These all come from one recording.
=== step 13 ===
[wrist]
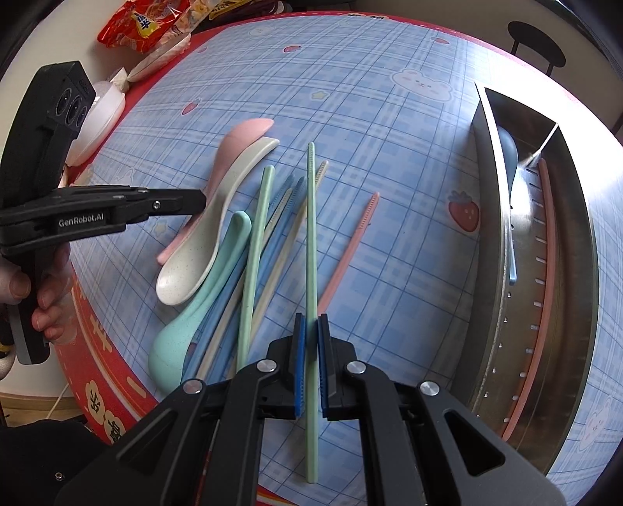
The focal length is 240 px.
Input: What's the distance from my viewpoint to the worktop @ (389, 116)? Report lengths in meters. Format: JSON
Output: {"answer_m": 0.168}
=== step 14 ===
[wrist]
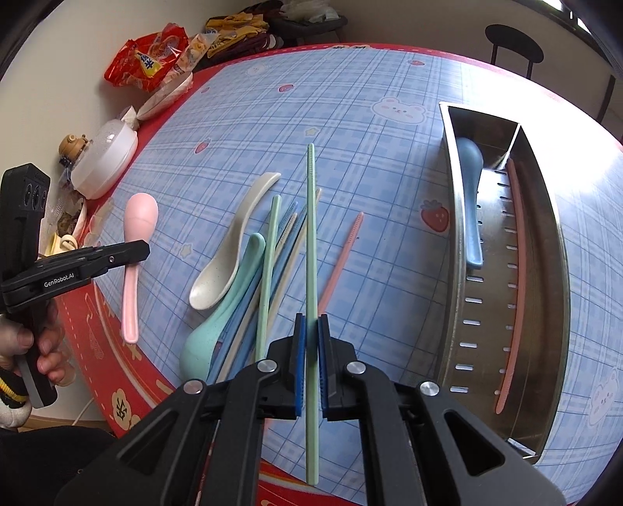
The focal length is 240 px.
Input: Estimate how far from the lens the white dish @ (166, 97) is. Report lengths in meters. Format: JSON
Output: {"answer_m": 0.422}
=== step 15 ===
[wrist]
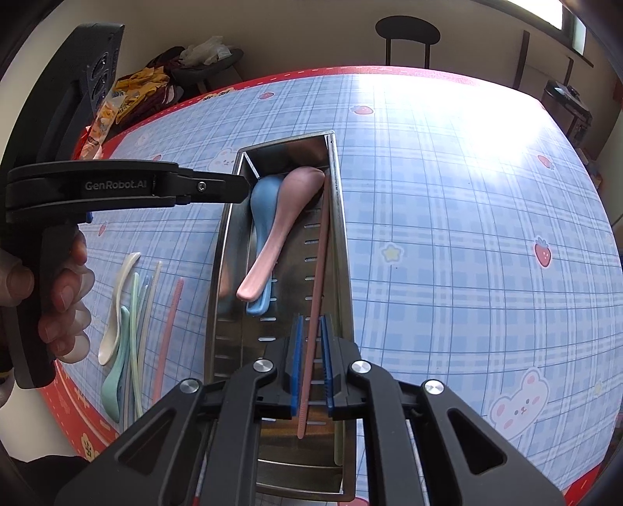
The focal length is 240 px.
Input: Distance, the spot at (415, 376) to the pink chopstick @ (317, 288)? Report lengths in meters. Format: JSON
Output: {"answer_m": 0.099}
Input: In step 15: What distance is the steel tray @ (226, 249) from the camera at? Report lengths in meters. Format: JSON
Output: {"answer_m": 0.175}
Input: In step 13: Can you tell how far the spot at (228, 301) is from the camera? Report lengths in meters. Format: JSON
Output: {"answer_m": 0.147}
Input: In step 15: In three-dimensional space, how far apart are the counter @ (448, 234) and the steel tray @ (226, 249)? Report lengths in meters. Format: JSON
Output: {"answer_m": 0.181}
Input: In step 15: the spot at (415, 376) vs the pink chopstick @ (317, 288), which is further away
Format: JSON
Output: {"answer": "pink chopstick @ (317, 288)"}
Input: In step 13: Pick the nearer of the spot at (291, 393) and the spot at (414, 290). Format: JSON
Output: {"answer": "spot at (291, 393)"}
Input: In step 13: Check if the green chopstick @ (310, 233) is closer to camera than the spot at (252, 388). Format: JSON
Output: {"answer": false}
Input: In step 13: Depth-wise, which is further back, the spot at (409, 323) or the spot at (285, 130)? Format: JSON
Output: {"answer": "spot at (285, 130)"}
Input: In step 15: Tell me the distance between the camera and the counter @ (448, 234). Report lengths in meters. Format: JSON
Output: {"answer_m": 0.179}
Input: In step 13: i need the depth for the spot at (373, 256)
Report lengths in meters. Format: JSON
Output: {"answer_m": 0.139}
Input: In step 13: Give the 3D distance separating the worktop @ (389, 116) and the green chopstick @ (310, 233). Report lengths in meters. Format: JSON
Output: {"answer_m": 0.126}
